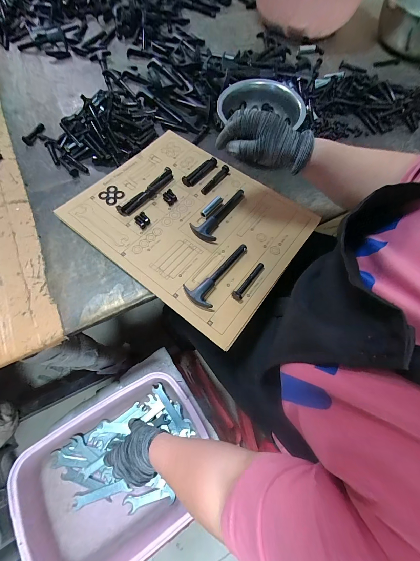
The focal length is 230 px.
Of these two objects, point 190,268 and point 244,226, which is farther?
point 244,226

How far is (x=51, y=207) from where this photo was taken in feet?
1.444

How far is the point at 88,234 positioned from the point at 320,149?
0.386m

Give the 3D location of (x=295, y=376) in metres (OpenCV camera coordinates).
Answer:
(0.076, 0.086, 0.209)

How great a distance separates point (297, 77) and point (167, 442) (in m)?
0.875

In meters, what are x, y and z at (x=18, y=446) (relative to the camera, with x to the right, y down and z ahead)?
(-0.731, 0.633, 0.895)

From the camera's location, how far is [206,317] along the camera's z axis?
350mm

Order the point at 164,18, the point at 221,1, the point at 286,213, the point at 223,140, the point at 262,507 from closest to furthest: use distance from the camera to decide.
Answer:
the point at 262,507 < the point at 223,140 < the point at 286,213 < the point at 164,18 < the point at 221,1

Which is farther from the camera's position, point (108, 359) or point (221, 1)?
point (221, 1)

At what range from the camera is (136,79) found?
618 millimetres

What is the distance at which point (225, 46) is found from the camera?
0.764m

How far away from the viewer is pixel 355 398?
0.153 metres

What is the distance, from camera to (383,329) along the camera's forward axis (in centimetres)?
16.2

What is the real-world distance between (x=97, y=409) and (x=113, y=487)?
5.72 inches

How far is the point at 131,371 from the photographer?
52.1 cm

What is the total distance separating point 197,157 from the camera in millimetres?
494

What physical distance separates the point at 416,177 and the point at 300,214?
7.04 inches

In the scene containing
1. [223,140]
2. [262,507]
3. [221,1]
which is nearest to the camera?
[262,507]

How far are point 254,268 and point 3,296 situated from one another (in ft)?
1.316

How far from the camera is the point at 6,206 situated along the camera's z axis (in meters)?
0.442

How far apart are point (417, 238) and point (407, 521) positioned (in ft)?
0.629

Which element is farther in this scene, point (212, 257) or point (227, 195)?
point (227, 195)

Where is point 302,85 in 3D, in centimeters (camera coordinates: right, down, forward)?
(24.5, -51.7, 62.5)
